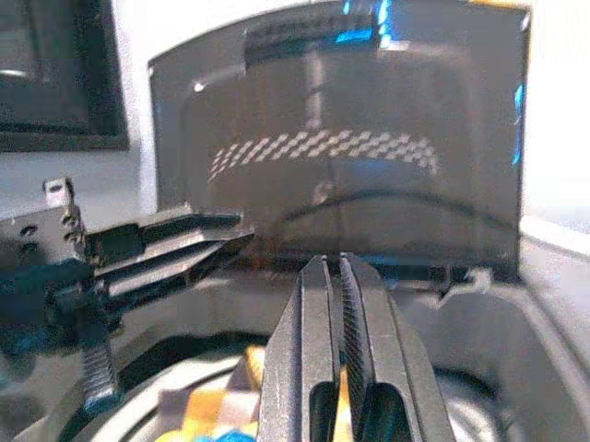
### What's the depth of the point at (210,144) in this frame, in meters? Roughly is fine. Reply in plain English.
The depth is 0.47 m.

### Give me the range from the camera to the point at (319,400). In meters, please. Roughly is fine. Reply in plain English.
Somewhere near 0.07 m.

### Which one is less deep in the scene, the point at (435,85) or the point at (361,382)? Reply in plain English.
The nearer one is the point at (361,382).

### Would you say the point at (248,158) sits under 0.2 m away from the camera?
No.

### Check which of the point at (416,212) and the point at (70,36) is farther from the camera. Reply in plain English.
Farther: the point at (70,36)

### Next, the distance between the point at (210,144) and the point at (435,85). In meters, please. Roughly is fine. Reply in plain English.
Approximately 0.27 m.

### Tell me how far it is between the point at (319,400) and the point at (361,382). In meters, please. Roughly is fine. Reply in plain English.
My estimate is 0.01 m.

